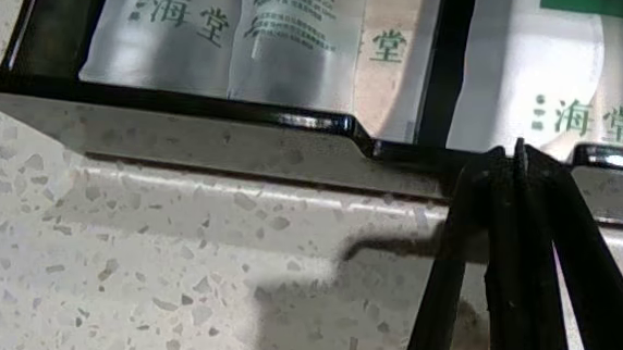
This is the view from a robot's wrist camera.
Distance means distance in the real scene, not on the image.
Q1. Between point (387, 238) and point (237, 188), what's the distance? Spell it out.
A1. forty-four millimetres

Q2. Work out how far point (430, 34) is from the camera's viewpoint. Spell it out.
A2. one hundred eighty-four millimetres

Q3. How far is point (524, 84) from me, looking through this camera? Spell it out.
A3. one hundred sixty-eight millimetres

